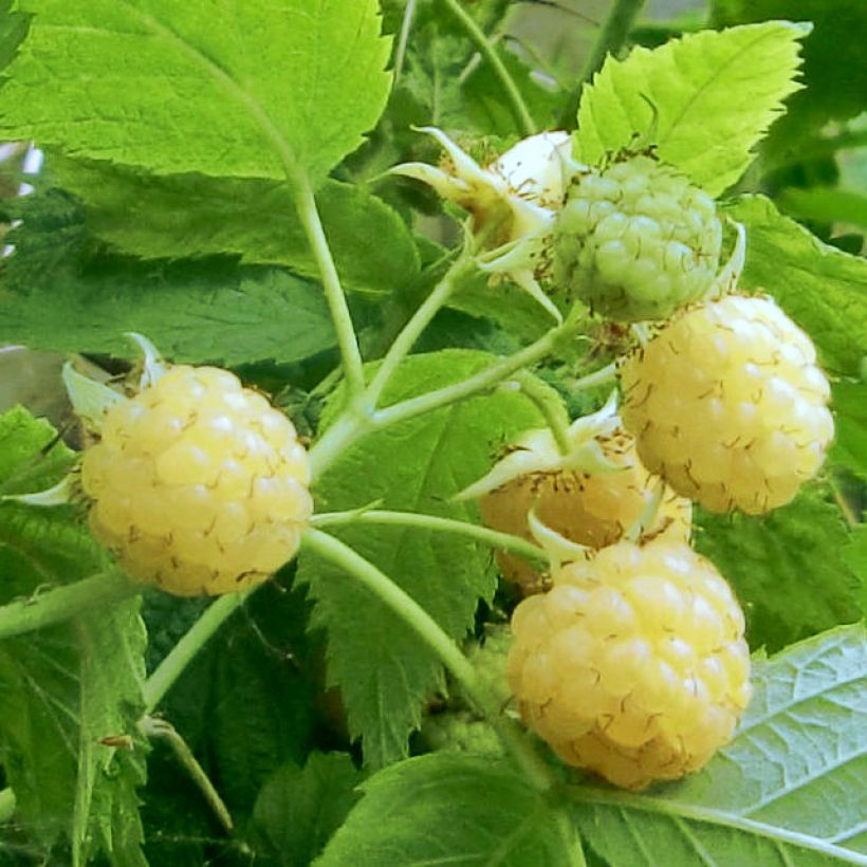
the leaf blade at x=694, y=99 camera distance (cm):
19.5
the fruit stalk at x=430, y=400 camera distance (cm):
17.6
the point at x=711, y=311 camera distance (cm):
17.7
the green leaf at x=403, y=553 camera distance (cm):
21.7
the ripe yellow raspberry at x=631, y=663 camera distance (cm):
17.2
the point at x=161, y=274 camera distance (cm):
23.4
